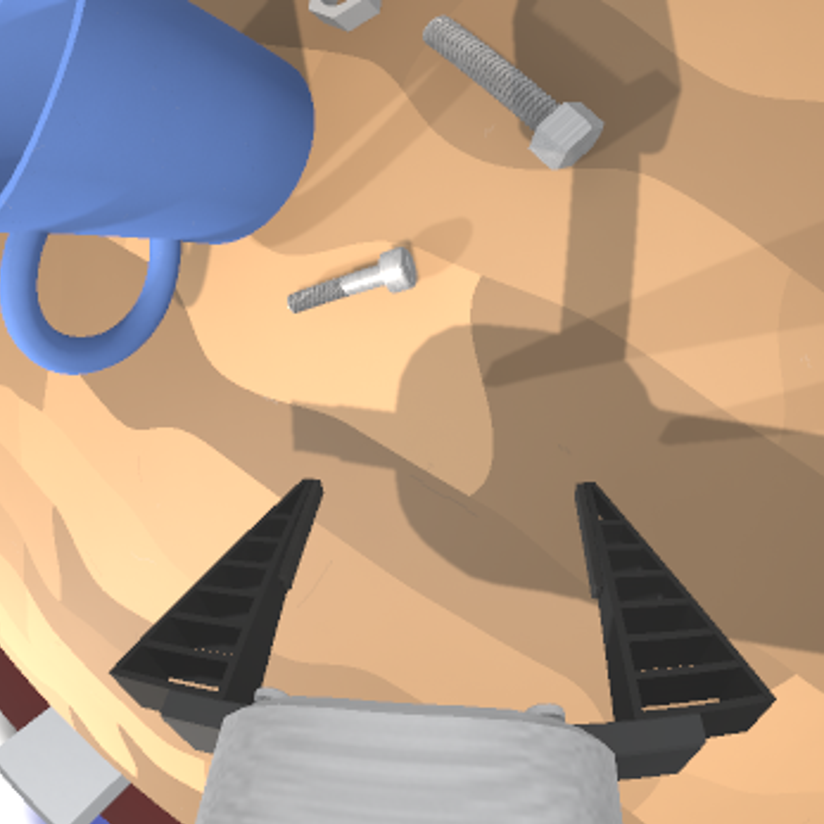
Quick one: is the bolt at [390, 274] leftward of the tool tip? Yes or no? Yes.
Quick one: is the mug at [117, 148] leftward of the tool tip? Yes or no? Yes.
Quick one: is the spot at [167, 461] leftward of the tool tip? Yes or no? Yes.
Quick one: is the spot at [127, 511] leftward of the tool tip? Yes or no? Yes.
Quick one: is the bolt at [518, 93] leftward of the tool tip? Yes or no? No.
